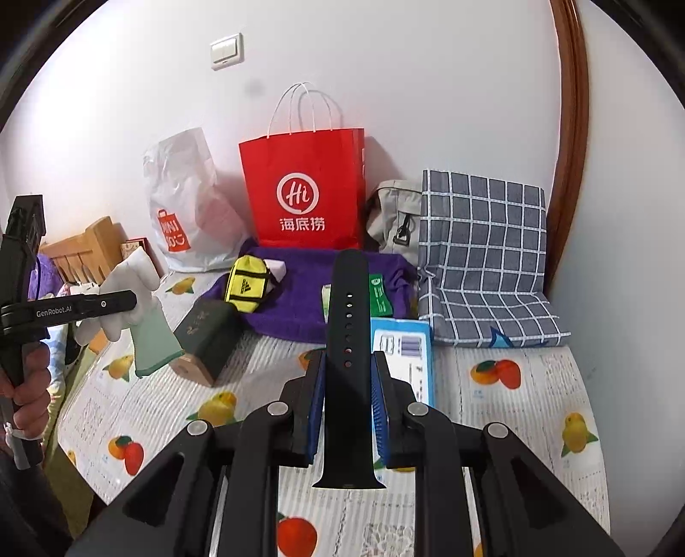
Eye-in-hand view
**What depth does the camera see the surface at (536, 338) at, in inches?**
Maybe 13.2 in.

**Estimate depth: the surface at (483, 304). Give it in inches.**
Roughly 16.4 in from the viewpoint.

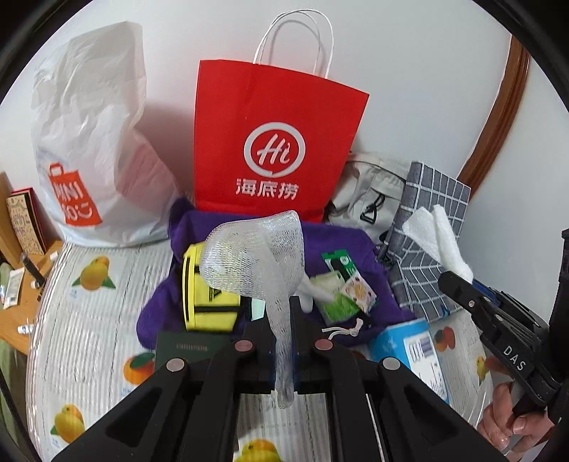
**What depth does the camera see the surface at (449, 235) at, in inches?**
Maybe 5.5 in.

**Estimate depth: the surface at (292, 311). Give it in inches.**
Roughly 4.1 in from the viewpoint.

